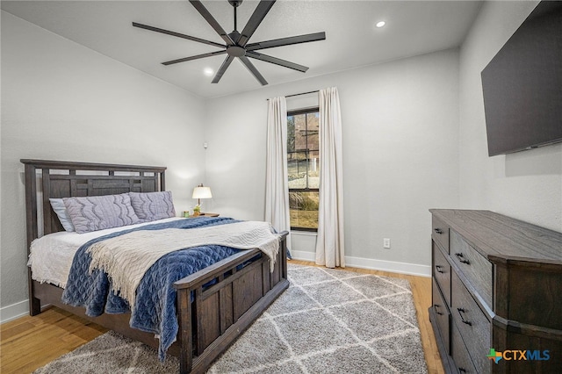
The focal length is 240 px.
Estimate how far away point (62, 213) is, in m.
2.457
